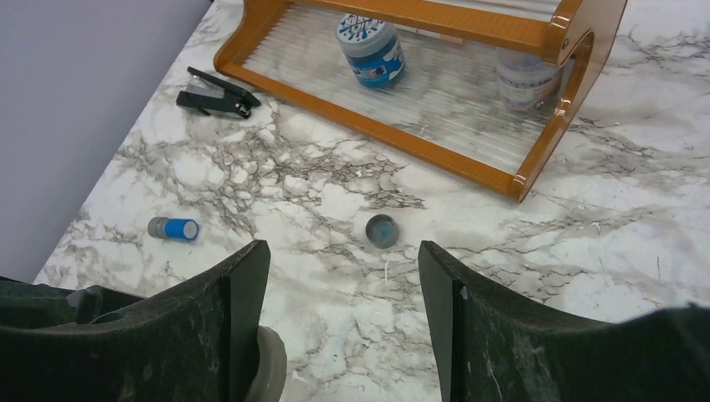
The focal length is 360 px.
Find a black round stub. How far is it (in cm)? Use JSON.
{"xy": [380, 228], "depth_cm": 38.1}
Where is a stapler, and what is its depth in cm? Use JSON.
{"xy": [223, 100], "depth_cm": 52.7}
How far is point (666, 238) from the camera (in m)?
0.292
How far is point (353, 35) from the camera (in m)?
0.393
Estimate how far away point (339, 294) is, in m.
0.371
